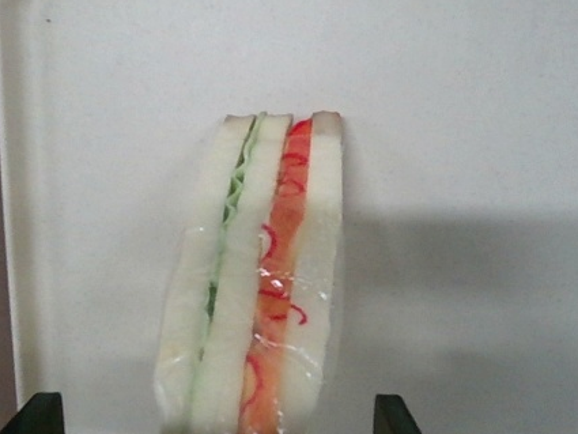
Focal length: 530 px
[request] Range to the point at (x=143, y=105)? Give it in cm. Round it. Reply in plain English.
[reply] It's about 21 cm away.
[request] Range to the point at (x=256, y=369)? Give it in cm. Round it. Reply in plain English.
[reply] It's about 14 cm away.
[request] Range to the point at (x=230, y=6)? Give it in cm. Round it. Reply in plain English.
[reply] It's about 21 cm away.
